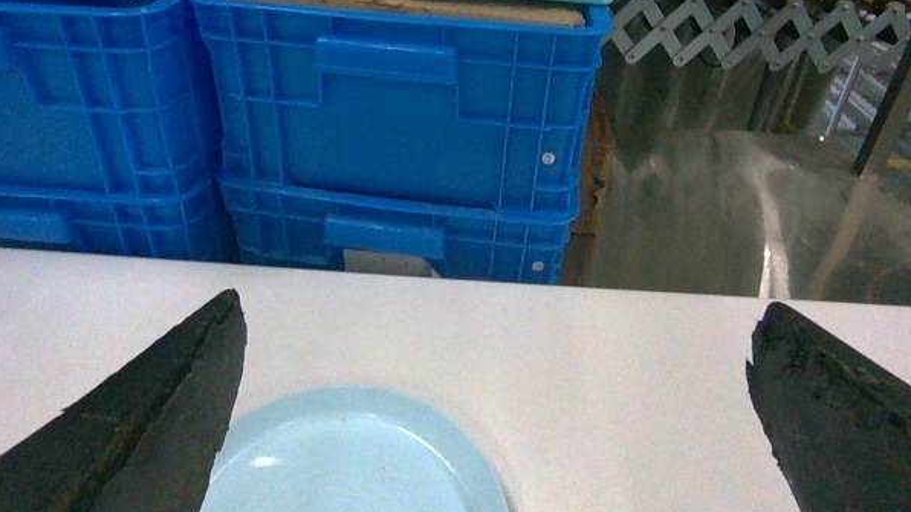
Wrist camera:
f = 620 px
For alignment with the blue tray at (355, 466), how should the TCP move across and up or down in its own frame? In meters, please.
It's 0.06 meters to the left and 0.25 meters down.

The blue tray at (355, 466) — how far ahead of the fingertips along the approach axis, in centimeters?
The blue tray at (355, 466) is 15 centimeters ahead.

